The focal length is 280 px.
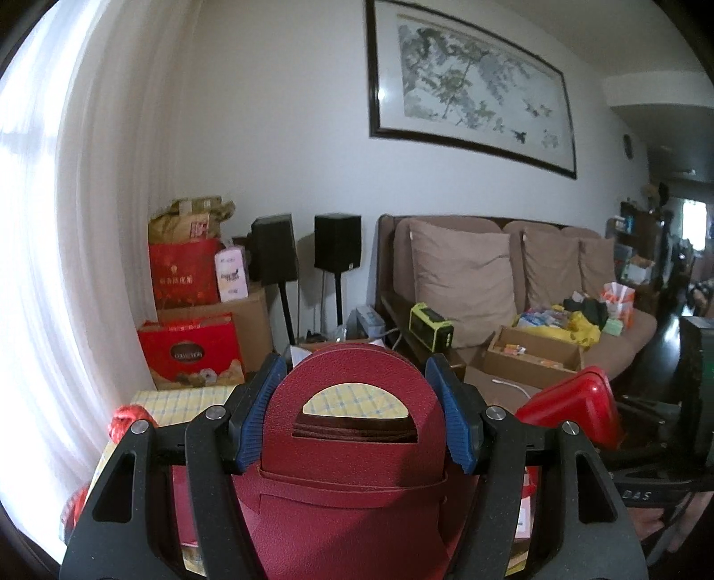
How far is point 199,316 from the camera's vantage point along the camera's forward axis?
777 mm

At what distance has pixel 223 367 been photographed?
0.77m

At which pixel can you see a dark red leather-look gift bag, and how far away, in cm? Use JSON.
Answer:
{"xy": [352, 446], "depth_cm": 8.3}

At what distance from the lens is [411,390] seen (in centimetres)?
9.2

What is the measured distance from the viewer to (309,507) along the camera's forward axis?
7.4 cm

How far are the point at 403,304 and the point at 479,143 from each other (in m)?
1.04

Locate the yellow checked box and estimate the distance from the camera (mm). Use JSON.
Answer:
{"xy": [187, 396], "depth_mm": 491}

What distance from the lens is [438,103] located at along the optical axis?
118.2cm

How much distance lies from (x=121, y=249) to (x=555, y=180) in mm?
2360

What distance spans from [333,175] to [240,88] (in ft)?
2.09

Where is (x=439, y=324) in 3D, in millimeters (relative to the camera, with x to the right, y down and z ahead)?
(227, 98, 705)

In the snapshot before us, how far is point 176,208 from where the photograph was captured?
2.604 feet

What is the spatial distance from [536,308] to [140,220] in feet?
5.14

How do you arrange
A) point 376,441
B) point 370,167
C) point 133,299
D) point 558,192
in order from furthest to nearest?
point 558,192 > point 370,167 > point 133,299 > point 376,441

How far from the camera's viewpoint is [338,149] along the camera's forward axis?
1157 millimetres

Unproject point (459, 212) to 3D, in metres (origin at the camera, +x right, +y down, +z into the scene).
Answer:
(0.565, -0.402, 1.374)

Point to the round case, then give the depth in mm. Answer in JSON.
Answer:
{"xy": [575, 406], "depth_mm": 126}

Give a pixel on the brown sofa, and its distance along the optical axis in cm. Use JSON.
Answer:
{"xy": [512, 277], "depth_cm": 119.7}

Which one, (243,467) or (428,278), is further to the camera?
(428,278)

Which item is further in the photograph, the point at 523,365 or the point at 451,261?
the point at 451,261

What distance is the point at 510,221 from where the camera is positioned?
1.37 m
